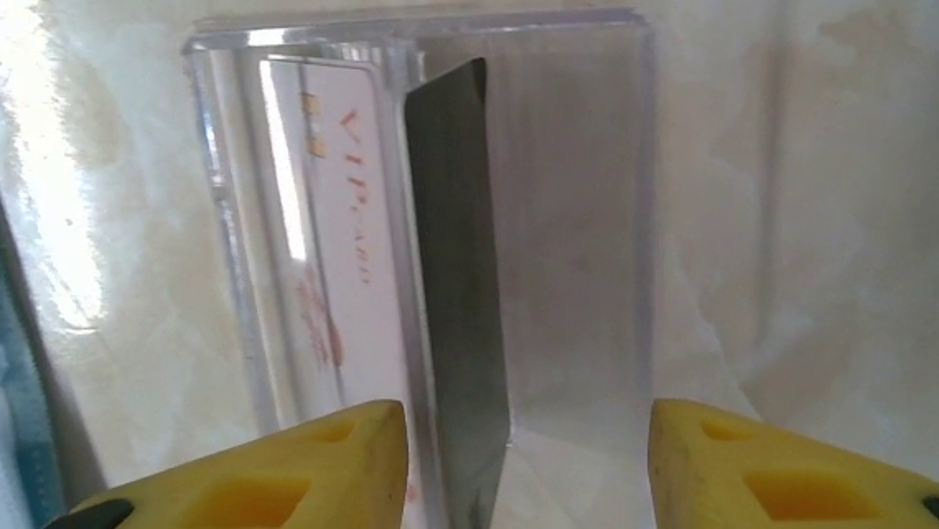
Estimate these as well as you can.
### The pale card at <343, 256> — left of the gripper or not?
yes

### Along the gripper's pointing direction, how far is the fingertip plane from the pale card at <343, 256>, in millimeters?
31 mm

